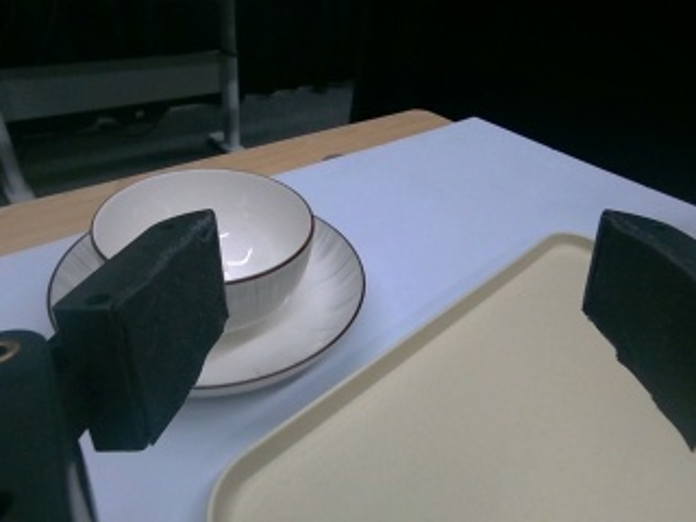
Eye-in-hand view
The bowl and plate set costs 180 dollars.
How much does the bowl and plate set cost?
The set costs 180 dollars.
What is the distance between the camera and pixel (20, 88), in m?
about 1.484m
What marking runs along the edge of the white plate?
A thin dark brown line
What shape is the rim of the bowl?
The rim of the bowl is round.
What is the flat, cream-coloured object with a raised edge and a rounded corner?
It looks like a tray.
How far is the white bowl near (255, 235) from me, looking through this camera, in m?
about 0.321m
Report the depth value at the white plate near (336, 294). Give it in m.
about 0.315m
